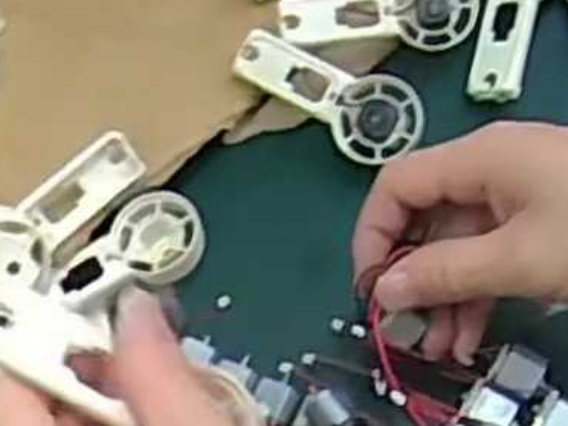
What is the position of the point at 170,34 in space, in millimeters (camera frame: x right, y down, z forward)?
(-56, -87, 560)

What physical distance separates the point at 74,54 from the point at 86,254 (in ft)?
0.37

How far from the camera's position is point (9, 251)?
0.47 metres

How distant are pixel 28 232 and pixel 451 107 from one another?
0.20m

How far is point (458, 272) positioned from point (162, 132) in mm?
179

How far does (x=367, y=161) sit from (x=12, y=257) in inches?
6.46

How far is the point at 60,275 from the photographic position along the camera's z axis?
49.8cm

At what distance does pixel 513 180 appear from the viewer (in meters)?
0.40

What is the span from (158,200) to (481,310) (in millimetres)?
157

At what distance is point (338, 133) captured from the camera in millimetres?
524

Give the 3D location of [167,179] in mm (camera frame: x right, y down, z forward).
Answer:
(-53, -15, 512)

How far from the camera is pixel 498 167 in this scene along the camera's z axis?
410 millimetres

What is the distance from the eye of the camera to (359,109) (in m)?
0.52

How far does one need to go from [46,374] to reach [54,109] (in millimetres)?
239

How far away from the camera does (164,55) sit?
557 millimetres

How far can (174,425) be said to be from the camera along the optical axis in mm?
319

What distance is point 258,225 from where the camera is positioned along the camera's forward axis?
52.4cm

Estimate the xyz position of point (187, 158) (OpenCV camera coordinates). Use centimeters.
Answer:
(-4.5, -2.5, 52.8)
